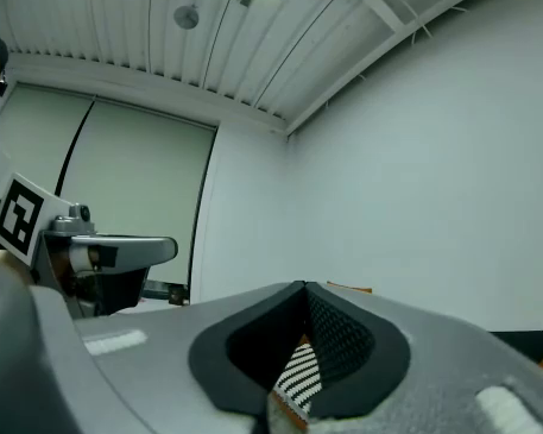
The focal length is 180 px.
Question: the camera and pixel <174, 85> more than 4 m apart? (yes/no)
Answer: No.

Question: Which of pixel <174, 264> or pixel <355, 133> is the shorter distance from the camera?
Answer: Pixel <355, 133>.

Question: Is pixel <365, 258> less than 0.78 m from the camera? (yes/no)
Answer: No.

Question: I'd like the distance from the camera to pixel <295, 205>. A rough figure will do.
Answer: 2.1 m.

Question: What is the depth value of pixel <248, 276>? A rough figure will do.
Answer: 2.0 m.

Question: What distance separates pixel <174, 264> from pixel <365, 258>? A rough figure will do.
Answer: 1.8 m.

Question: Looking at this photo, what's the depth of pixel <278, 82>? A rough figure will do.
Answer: 1.7 m.

